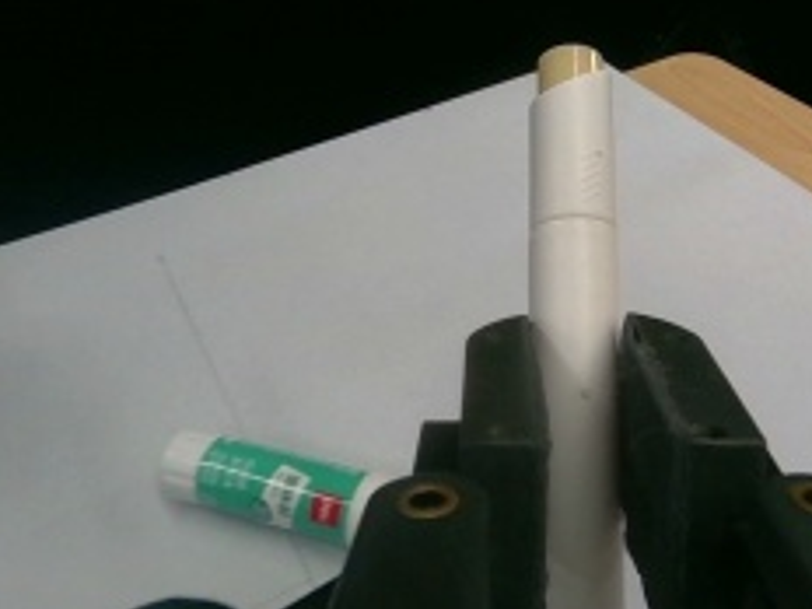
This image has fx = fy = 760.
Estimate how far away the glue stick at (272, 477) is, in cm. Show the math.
Physical size ~ 2.4 cm
Edge pixels: (262, 522), (279, 451)
Apparent size = sqrt((279 - 262)**2 + (522 - 451)**2) = 73 px
Depth = focal length * physical size / apparent size = 760 * 2.4 / 73 = 25.0 cm
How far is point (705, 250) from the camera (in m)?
0.36
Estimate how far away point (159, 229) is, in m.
0.39
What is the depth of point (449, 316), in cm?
33.6
